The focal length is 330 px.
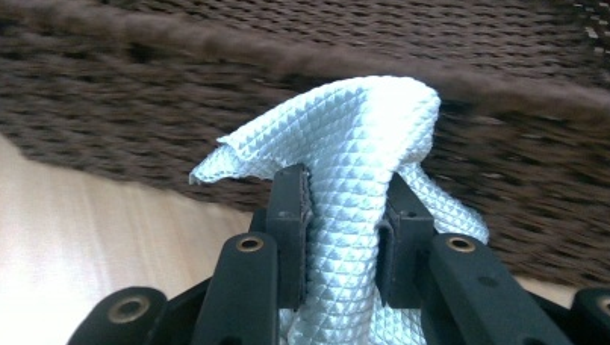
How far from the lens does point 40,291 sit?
0.167m

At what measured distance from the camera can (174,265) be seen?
6.90 inches

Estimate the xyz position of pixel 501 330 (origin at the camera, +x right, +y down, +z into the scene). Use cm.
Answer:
(2.8, 2.3, 4.7)

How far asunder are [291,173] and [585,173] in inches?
3.81

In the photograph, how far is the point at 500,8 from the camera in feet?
0.925

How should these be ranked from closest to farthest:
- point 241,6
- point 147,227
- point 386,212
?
point 386,212 → point 147,227 → point 241,6

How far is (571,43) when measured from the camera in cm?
26.1

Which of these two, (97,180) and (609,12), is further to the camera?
(609,12)

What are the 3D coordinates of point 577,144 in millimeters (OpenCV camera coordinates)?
(82, -8, 98)

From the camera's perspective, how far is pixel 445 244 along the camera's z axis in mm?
69

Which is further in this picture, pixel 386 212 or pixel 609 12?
pixel 609 12

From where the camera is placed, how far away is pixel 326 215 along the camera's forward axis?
0.080 meters

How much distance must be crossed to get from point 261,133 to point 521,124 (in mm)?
77

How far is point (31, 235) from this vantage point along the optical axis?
0.181 metres

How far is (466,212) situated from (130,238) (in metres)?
0.169

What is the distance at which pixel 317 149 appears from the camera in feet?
0.290

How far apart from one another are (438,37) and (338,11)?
0.084m

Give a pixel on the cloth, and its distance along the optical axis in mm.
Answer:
(364,135), 78 mm
